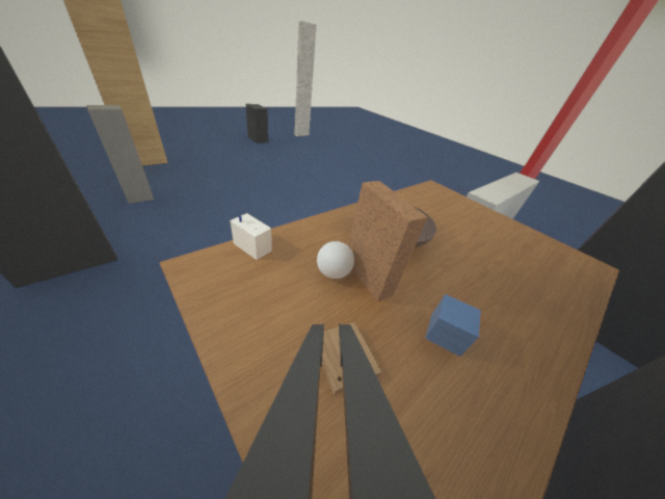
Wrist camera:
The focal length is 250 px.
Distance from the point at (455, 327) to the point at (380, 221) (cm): 18.2 cm
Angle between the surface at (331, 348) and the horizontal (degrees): 0°
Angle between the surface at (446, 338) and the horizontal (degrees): 90°
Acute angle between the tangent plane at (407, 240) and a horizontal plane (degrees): 90°
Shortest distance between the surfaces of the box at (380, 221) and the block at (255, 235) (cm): 14.7 cm
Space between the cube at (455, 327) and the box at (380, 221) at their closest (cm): 7.0 cm
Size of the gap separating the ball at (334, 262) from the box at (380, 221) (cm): 0.8 cm
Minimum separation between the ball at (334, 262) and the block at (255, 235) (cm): 9.8 cm
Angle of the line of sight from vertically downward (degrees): 51°
